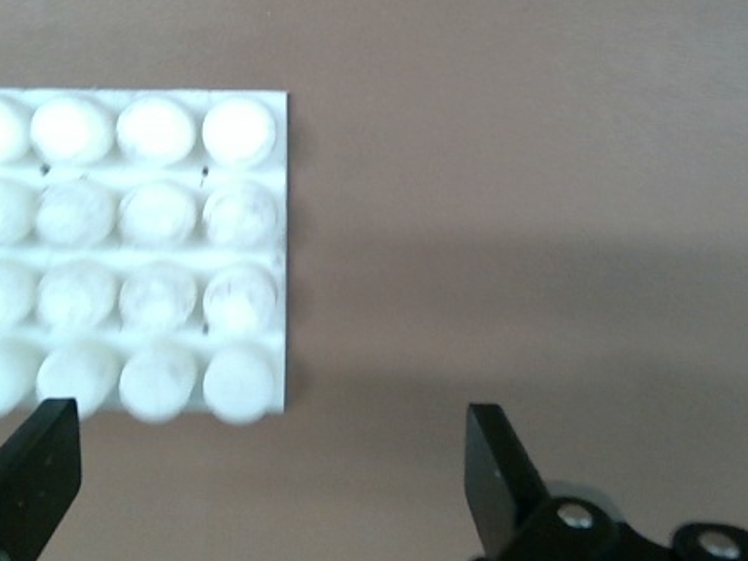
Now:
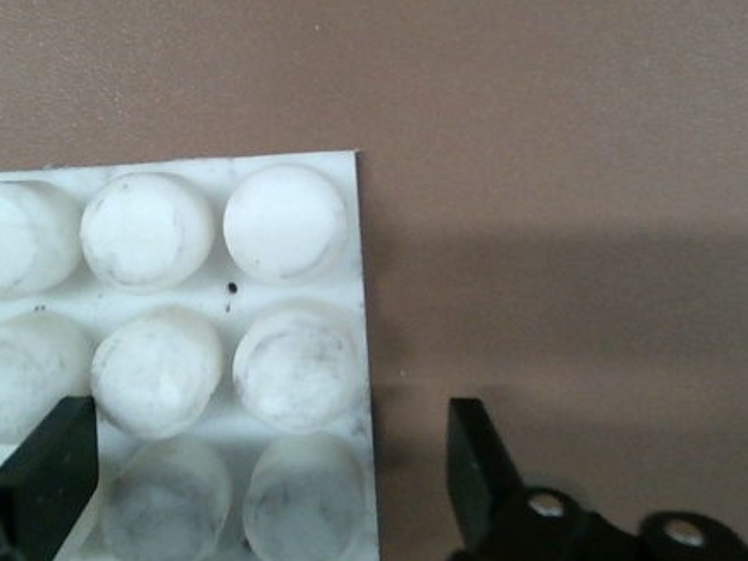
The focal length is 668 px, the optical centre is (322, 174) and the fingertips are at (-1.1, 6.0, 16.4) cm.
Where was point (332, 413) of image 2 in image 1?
[259, 243]
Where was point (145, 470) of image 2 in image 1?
[148, 271]
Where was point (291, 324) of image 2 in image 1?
[238, 191]
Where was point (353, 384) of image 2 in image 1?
[274, 229]
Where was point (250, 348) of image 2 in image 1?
[213, 202]
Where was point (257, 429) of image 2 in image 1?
[215, 257]
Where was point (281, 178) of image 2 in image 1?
[239, 104]
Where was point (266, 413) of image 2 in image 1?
[221, 241]
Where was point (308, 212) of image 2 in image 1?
[254, 126]
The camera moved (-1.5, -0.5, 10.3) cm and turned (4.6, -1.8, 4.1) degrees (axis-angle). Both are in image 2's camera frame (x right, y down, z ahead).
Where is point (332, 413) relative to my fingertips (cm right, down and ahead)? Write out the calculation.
In image 1: (259, 243)
Lens distortion: small
Corrected for the turn = (259, 243) rotated by (-4.6, 1.8, -4.1) degrees = (287, 301)
Disparity in y = 301 - 413 = -112 px
Pixels from centre = 301 - 174 = 127 px
Depth = (focal length · move down - pixels from centre · move ahead) / disparity = (668 · (-0.5) - 127 · 10.3) / (-112) = (-334 - 1308.1) / (-112) = -1642.1 / (-112) = 14.7 cm
Right of the camera = (x - centre x) · depth / focal length = (332 - 322) · 14.7 / 668 = 0.2 cm
Down from the camera = (y - centre y) · depth / focal length = (413 - 174) · 14.7 / 668 = 5.3 cm
From the fingertips = (right, down, depth) - fingertips = (0.2, 5.3, 14.7) - (-1.1, 6.0, 16.4) = (1.3, -0.7, -1.7) cm
Between the fingers? yes
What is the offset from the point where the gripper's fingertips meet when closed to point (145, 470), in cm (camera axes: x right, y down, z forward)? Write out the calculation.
In image 1: (148, 271)
Lens distortion: small
Corrected for the turn = (148, 271) rotated by (-4.6, 1.8, -4.1) degrees = (177, 337)
Disparity in y = 337 - 470 = -133 px
Pixels from centre = 337 - 174 = 163 px
Depth = (focal length · move down - pixels from centre · move ahead) / disparity = (668 · (-0.5) - 163 · 10.3) / (-133) = (-334 - 1678.9) / (-133) = -2012.9 / (-133) = 15.1 cm
Right of the camera = (x - centre x) · depth / focal length = (145 - 322) · 15.1 / 668 = -4.0 cm
Down from the camera = (y - centre y) · depth / focal length = (470 - 174) · 15.1 / 668 = 6.7 cm
From the fingertips = (right, down, depth) - fingertips = (-4.0, 6.7, 15.1) - (-1.1, 6.0, 16.4) = (-2.9, 0.7, -1.3) cm
Between the fingers? maybe
